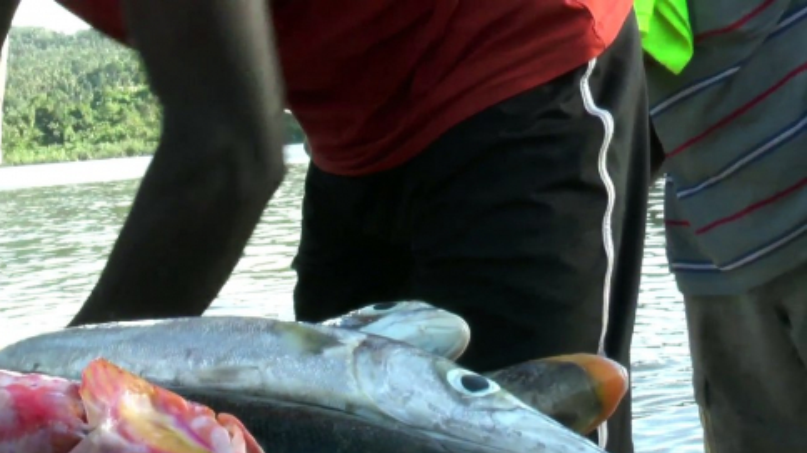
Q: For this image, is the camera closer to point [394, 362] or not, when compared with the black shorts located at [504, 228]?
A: Yep
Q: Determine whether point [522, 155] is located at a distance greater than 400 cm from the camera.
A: Nope
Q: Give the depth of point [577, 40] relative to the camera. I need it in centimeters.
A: 216.2 cm
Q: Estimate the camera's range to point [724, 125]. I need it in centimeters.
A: 246.9 cm
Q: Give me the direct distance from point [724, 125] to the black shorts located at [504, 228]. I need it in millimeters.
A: 469 mm
